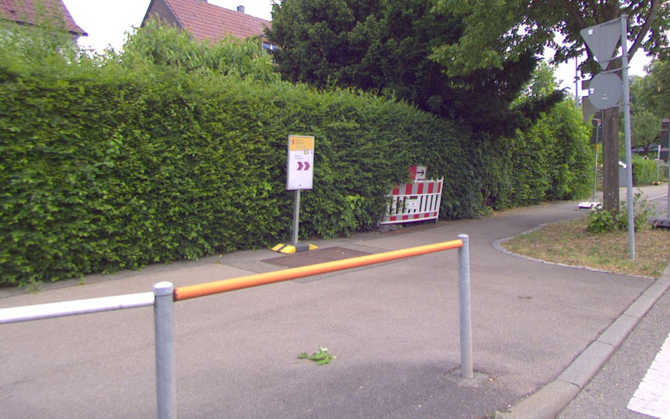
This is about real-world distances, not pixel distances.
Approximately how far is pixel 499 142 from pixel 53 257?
39.8ft

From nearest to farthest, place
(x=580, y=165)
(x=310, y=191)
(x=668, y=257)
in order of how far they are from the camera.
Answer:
1. (x=668, y=257)
2. (x=310, y=191)
3. (x=580, y=165)

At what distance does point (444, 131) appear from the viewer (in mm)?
12169

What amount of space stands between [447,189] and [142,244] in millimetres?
7516

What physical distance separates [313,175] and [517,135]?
7.64 meters

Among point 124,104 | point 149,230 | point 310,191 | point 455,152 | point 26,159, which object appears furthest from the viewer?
point 455,152

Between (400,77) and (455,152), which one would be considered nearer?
(455,152)

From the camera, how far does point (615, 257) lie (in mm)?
7693

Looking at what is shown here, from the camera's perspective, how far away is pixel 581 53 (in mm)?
11645

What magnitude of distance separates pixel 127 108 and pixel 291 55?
8718mm

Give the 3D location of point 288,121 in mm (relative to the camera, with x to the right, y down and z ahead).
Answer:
(-782, -1427, 8621)

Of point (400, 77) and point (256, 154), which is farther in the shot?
point (400, 77)

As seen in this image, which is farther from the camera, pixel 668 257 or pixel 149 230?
pixel 668 257

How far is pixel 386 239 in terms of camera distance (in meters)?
9.50

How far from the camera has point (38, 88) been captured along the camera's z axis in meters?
6.01

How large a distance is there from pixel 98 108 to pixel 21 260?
1919 millimetres

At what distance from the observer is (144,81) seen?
676 cm

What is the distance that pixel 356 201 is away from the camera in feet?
33.1

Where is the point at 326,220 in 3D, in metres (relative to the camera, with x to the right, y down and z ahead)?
(-0.15, 0.19, 9.43)

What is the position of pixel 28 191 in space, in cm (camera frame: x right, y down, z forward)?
(-340, -20, 579)

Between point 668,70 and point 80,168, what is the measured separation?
7863cm

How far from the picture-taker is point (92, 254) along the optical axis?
659 centimetres

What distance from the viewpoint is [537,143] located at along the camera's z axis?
16.5 metres
